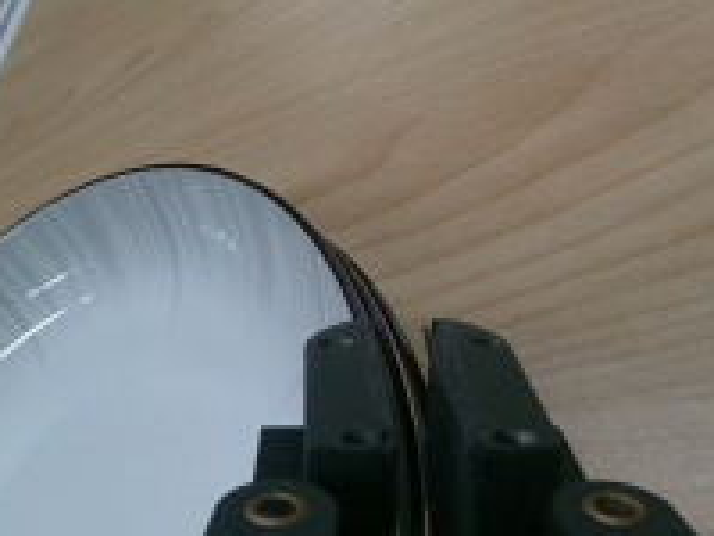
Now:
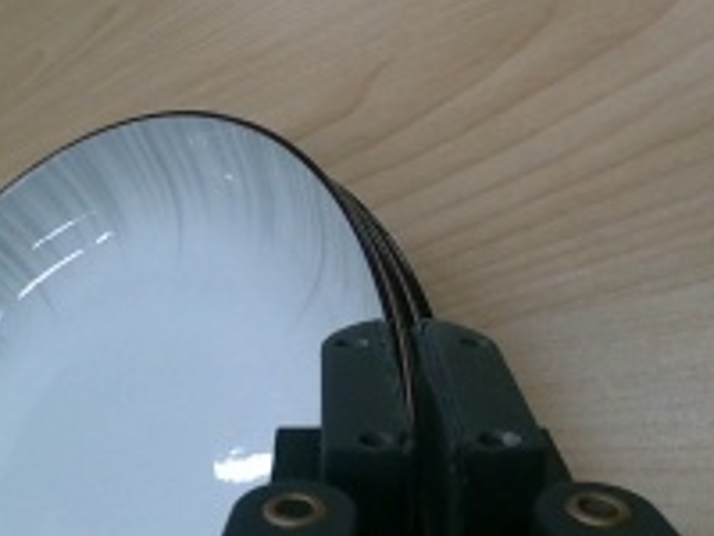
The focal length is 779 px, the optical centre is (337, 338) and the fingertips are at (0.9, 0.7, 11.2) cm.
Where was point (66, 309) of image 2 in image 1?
[57, 363]
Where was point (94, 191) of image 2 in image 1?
[92, 241]
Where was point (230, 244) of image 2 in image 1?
[226, 306]
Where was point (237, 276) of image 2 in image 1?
[231, 347]
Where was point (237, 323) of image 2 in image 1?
[228, 397]
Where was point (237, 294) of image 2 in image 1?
[230, 366]
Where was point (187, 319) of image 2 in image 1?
[177, 387]
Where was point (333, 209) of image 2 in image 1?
[328, 276]
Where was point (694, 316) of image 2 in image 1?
out of view
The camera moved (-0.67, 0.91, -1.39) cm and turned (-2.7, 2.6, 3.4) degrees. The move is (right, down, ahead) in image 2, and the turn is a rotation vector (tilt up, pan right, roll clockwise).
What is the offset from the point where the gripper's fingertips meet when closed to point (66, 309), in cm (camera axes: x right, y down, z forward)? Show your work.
Match in image 1: (57, 363)
Lens distortion: small
With the camera's turn undone = (57, 363) rotated by (2.7, -2.6, -3.4) degrees = (18, 344)
Disparity in x = 18 - 66 = -48 px
Pixels from centre = 18 - 337 = -319 px
Depth = (focal length × move right - pixels from centre × move ahead) / disparity = (779 × (-0.67) - (-319) × (-1.39)) / (-48) = (-521.93 - 443.41) / (-48) = -965.34 / (-48) = 20.1 cm
Right of the camera = (x - centre x) × depth / focal length = (66 - 337) × 20.1 / 779 = -7.0 cm
Down from the camera = (y - centre y) × depth / focal length = (309 - 338) × 20.1 / 779 = -0.7 cm
Offset = (right, down, depth) - fingertips = (-7.0, -0.7, 20.1) - (0.9, 0.7, 11.2) = (-7.9, -1.4, 8.9) cm
Would the fingertips close on that exact spot? no
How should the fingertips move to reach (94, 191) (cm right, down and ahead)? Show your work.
Match in image 1: (92, 241)
Lens distortion: small
With the camera's turn undone = (92, 241) rotated by (2.7, -2.6, -3.4) degrees = (44, 218)
Disparity in x = 44 - 94 = -50 px
Pixels from centre = 44 - 337 = -293 px
Depth = (focal length × move right - pixels from centre × move ahead) / disparity = (779 × (-0.67) - (-293) × (-1.39)) / (-50) = (-521.93 - 407.27) / (-50) = -929.2 / (-50) = 18.6 cm
Right of the camera = (x - centre x) × depth / focal length = (94 - 337) × 18.6 / 779 = -5.8 cm
Down from the camera = (y - centre y) × depth / focal length = (191 - 338) × 18.6 / 779 = -3.5 cm
Offset = (right, down, depth) - fingertips = (-5.8, -3.5, 18.6) - (0.9, 0.7, 11.2) = (-6.7, -4.2, 7.4) cm
Would the fingertips close on that exact spot? no
